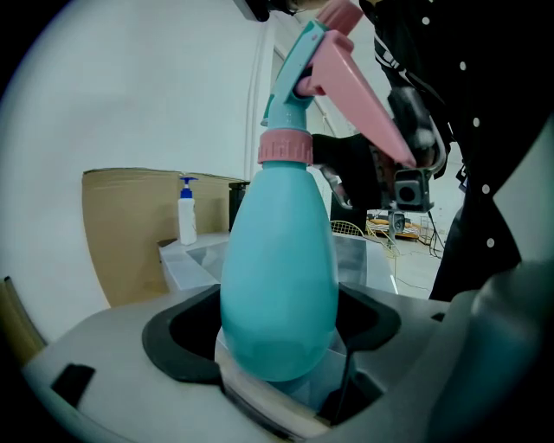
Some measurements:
- For this image, determine the depth of the spray bottle at pixel (279, 285). Use a full sentence.
- The spray bottle at pixel (279, 285) is at a depth of 6.1 centimetres.
- How far is the spray bottle at pixel (279, 285) away from pixel (359, 230)? Use a full sentence.
- A string stretched from the spray bottle at pixel (279, 285) to pixel (359, 230) would measure 138.9 centimetres.
- Is pixel (359, 230) nearer the camera than pixel (268, 274) is? (yes/no)
- No.
- For pixel (276, 208) and pixel (165, 150), which is farther from the camera? Use a full sentence.
- When pixel (276, 208) and pixel (165, 150) are compared by camera distance, the farther is pixel (165, 150).
- Which is nearer to the camera, would you say: pixel (251, 263) or pixel (190, 150)? Use a full sentence.
- Of pixel (190, 150) and pixel (251, 263), the one nearer the lens is pixel (251, 263).
- What's the z-distance of pixel (286, 224) from the camera? Use a full sentence.
- The image puts pixel (286, 224) at a depth of 6.5 centimetres.
